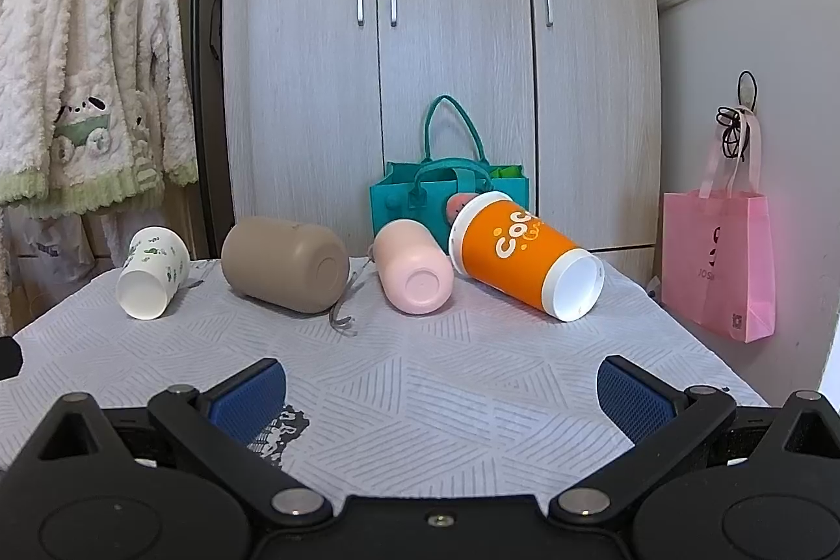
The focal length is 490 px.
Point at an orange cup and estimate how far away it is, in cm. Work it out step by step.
Position in the image: (499, 246)
Edge pixels: (504, 292), (548, 226)
Size in pixels = sqrt((548 - 504)^2 + (292 - 226)^2) = 79 px
Actual size ≈ 6.7 cm
Distance from the camera = focal length * actual size / size in pixels = 490 * 6.7 / 79 = 41.6 cm
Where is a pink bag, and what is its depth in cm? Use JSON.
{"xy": [720, 275], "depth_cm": 80.0}
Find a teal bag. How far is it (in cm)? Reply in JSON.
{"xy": [413, 193], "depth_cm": 86.2}
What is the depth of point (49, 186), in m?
0.614
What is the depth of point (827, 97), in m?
0.549
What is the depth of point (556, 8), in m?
0.997
